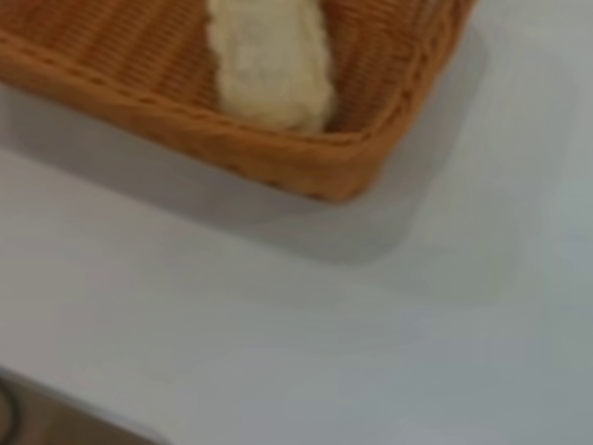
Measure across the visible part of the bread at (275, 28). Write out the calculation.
Actual span ≈ 6.3 cm
Edge pixels: (207, 41), (323, 20)
Span in the image = √((323 − 207)² + (41 − 20)²) = 118 px
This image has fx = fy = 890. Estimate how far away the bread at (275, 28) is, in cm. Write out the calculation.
Distance from the camera = focal length × actual span / span in the image = 890 × 6.3 / 118 = 47.5 cm
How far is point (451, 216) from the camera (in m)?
0.493
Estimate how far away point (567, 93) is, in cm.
54.7
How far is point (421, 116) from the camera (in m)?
0.527
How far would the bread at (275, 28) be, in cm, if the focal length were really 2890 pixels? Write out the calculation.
Distance from the camera = focal length × actual span / span in the image = 2890 × 6.3 / 118 = 154.3 cm
